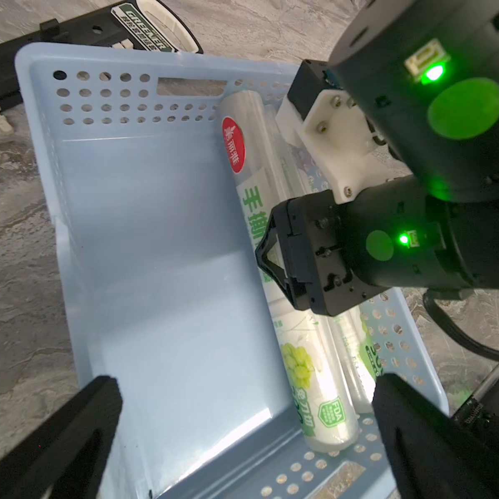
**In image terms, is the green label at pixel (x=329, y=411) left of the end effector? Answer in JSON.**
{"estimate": false}

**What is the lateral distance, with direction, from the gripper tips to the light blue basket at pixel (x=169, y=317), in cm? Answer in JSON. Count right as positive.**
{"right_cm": -6.8}

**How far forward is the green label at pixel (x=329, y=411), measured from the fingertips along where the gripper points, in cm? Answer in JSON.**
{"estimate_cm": 7.6}

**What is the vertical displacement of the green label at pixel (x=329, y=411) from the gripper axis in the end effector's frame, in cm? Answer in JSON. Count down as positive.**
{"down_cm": 12.7}

